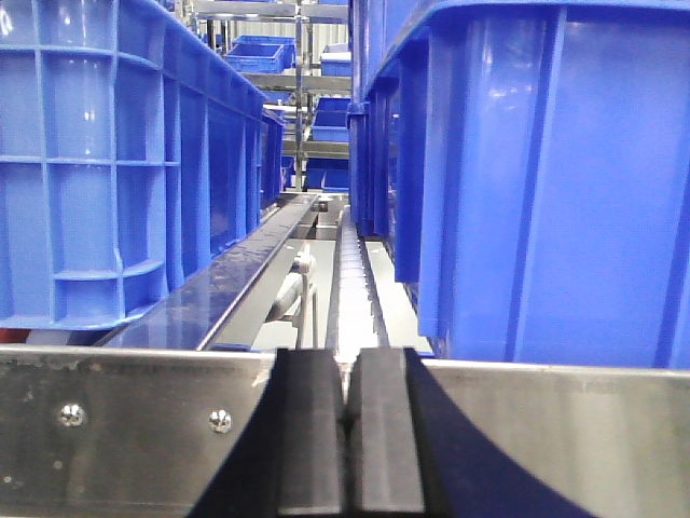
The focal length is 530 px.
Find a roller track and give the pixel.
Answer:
(356, 280)

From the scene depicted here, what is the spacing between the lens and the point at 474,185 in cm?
21.6

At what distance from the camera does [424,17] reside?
0.20m

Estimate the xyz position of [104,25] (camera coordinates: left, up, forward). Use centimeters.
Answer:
(10.9, 9.8, 24.3)

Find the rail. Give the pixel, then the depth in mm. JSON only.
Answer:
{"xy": [130, 421], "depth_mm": 208}

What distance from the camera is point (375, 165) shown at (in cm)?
63.3

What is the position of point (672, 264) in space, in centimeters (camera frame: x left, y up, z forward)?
(-13.6, -1.0, 22.1)

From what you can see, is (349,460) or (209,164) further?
(209,164)

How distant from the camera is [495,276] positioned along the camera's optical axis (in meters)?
0.22

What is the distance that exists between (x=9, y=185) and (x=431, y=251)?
196 millimetres

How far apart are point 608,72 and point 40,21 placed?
23.8 centimetres

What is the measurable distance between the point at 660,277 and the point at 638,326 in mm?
23

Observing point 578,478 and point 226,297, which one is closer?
point 578,478

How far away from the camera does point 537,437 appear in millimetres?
218

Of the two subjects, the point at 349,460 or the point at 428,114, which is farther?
the point at 428,114

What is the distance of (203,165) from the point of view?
0.38 m

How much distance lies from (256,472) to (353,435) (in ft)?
0.07

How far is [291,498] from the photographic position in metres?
0.07

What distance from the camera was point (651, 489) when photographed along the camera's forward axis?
0.21 m
